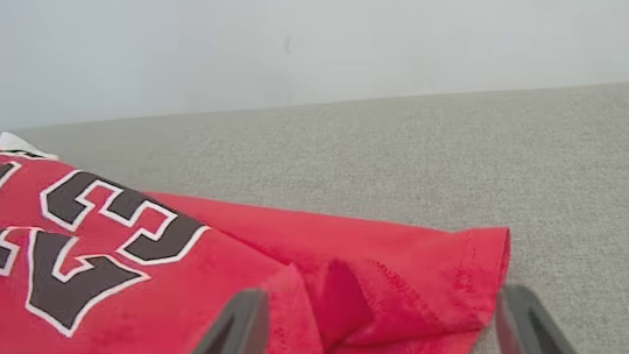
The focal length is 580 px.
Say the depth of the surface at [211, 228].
27.4 centimeters
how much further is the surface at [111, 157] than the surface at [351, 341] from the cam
19.3 centimeters
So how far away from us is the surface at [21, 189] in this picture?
30.4 centimeters
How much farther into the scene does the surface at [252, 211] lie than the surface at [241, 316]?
19.2 centimeters
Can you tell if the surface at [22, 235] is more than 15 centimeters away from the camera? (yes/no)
yes
